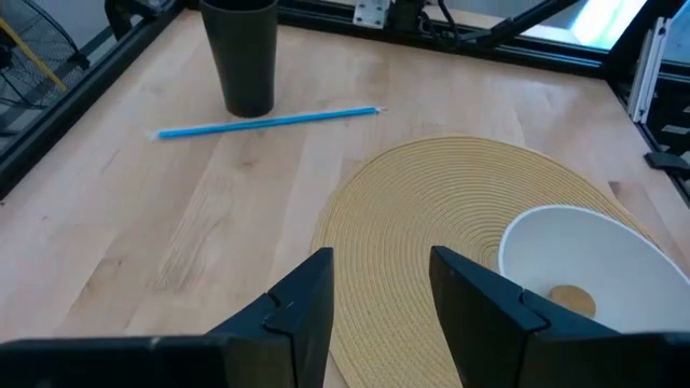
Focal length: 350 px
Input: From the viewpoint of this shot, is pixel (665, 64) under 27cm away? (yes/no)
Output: no
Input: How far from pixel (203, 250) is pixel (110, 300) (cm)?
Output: 7.8cm
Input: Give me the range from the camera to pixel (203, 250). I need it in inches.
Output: 12.3in
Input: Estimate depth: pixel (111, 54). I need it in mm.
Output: 448mm
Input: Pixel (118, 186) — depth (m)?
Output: 0.341m
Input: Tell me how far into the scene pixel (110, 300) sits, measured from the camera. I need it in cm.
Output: 27.6cm
